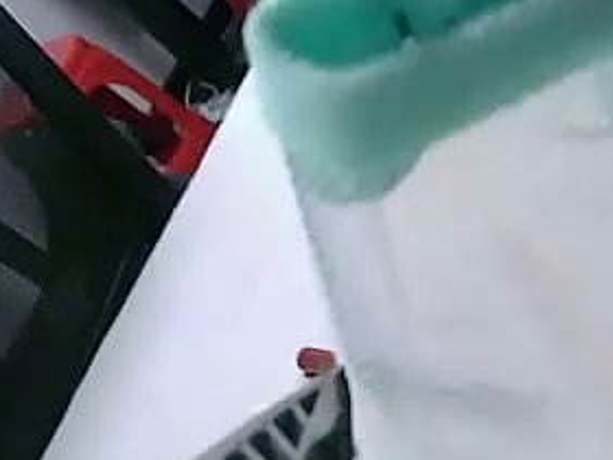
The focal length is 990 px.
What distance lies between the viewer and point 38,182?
2.474 ft

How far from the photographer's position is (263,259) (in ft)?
1.837

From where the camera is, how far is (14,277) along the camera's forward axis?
2.421ft

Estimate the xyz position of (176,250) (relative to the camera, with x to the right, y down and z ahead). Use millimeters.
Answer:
(-81, 13, 636)

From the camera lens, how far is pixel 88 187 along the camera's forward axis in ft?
2.586

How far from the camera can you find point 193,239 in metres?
0.630

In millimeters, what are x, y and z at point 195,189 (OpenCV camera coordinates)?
(-72, -27, 662)

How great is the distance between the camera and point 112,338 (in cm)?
63.4

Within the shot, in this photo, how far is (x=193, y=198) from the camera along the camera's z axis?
0.658m

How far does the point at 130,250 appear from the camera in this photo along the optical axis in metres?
0.813

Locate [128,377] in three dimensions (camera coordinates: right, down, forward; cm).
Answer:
(-10.3, 8.7, 59.4)

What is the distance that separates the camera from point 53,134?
762mm
